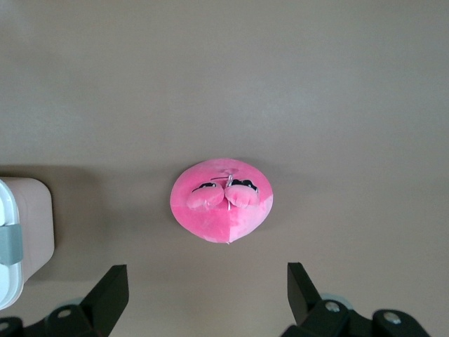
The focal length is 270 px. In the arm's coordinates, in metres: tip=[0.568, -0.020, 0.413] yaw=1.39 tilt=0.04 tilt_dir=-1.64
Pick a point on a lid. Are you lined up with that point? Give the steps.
Lid: pixel (11, 250)
Spot straight below the gripper: (223, 189)
Error right in the picture: about -0.347 m
Error up in the picture: about -0.102 m
Picture right, in the arm's axes = (cos(yaw), sin(yaw)) = (cos(1.39), sin(1.39)) = (0.180, 0.984)
Picture up, in the arm's axes = (-sin(yaw), cos(yaw)) = (-0.984, 0.180)
Move = error right * picture right + error up * picture up = -0.347 * (0.180, 0.984) + (-0.102) * (-0.984, 0.180) = (0.038, -0.360) m
Goal = tip + move = (0.568, -0.020) + (0.038, -0.360) = (0.606, -0.380) m
Length of the move = sqrt(0.038^2 + (-0.360)^2) = 0.362 m
Lined up (within 0.02 m)? 0.362 >= 0.02, so no
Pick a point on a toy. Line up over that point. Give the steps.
Toy: pixel (222, 196)
Spot straight below the gripper: (223, 189)
Error right in the picture: about -0.002 m
Error up in the picture: about -0.011 m
Picture right, in the arm's axes = (cos(yaw), sin(yaw)) = (cos(1.39), sin(1.39)) = (0.180, 0.984)
Picture up, in the arm's axes = (-sin(yaw), cos(yaw)) = (-0.984, 0.180)
Move = error right * picture right + error up * picture up = -0.002 * (0.180, 0.984) + (-0.011) * (-0.984, 0.180) = (0.010, -0.004) m
Goal = tip + move = (0.568, -0.020) + (0.010, -0.004) = (0.578, -0.024) m
Length of the move = sqrt(0.010^2 + (-0.004)^2) = 0.011 m
Already lined up (within 0.02 m)? 0.011 < 0.02, so yes
